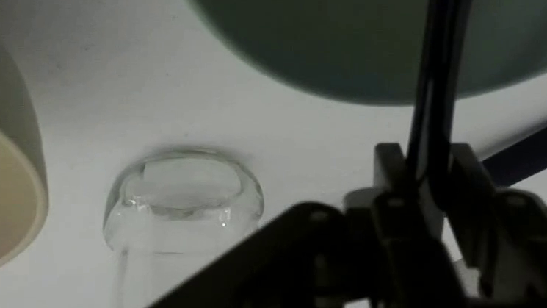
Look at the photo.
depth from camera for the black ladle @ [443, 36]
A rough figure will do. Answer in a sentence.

The estimated depth of the black ladle @ [443, 36] from the camera is 5 in.

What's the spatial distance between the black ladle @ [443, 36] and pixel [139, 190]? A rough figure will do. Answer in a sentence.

In the real scene, the black ladle @ [443, 36] and pixel [139, 190] are separated by 8 in, point to point.

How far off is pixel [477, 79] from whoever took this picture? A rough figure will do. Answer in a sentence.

Along the camera's viewing axis, pixel [477, 79] is 6 in out.

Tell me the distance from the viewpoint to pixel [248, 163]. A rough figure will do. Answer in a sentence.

The camera sees pixel [248, 163] at a depth of 13 in.

